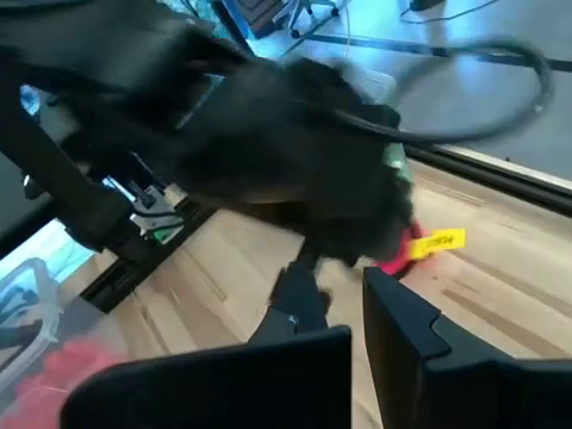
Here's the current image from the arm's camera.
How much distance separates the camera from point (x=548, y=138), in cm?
From the viewpoint of this photo, point (x=548, y=138) is 141.0 cm away.

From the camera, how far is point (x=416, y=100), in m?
The z-distance from the camera to point (x=416, y=100) is 1.961 m.

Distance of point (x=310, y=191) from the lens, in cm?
The distance from the camera to point (x=310, y=191) is 17.1 cm.

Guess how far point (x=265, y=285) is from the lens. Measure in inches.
Point (x=265, y=285) sits 20.2 in from the camera.

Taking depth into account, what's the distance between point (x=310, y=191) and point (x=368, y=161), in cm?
From point (x=310, y=191) to point (x=368, y=161) it is 3.9 cm.

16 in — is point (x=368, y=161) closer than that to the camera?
yes

